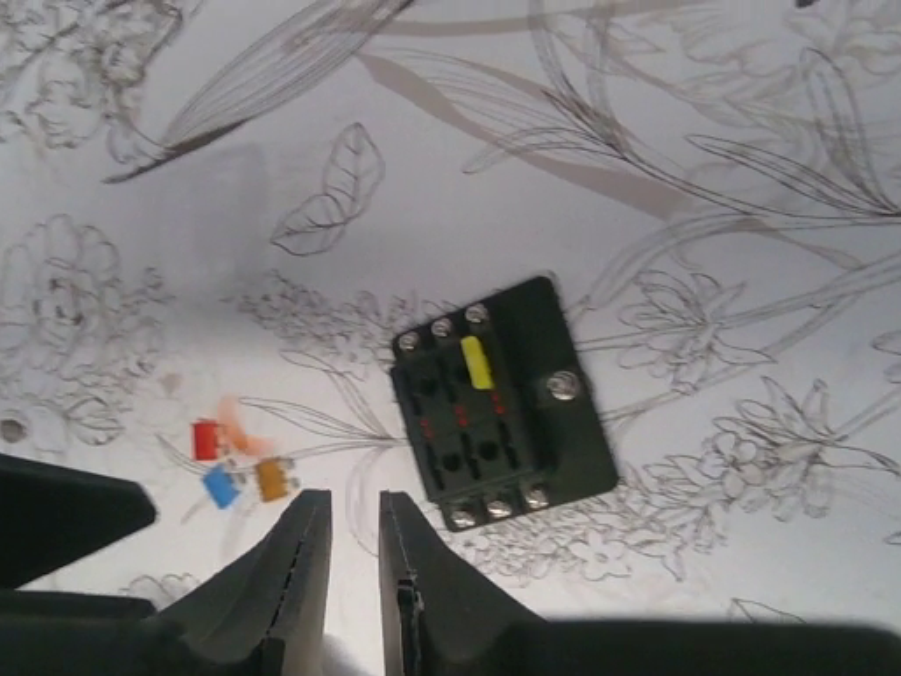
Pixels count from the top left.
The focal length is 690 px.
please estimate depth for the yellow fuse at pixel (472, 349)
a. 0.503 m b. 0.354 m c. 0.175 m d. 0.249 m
d
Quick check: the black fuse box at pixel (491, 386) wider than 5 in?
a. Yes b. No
b
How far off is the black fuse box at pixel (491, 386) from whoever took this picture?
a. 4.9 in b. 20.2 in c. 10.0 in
c
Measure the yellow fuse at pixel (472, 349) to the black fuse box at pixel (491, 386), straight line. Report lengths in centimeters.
1.7 cm
